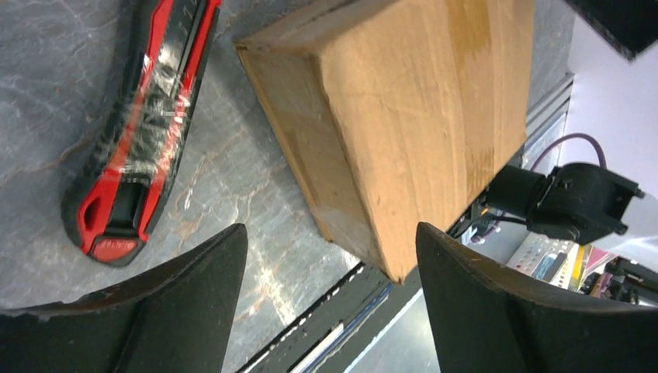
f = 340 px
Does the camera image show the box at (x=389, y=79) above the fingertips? Yes.
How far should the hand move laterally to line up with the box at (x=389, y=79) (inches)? Right 1 in.
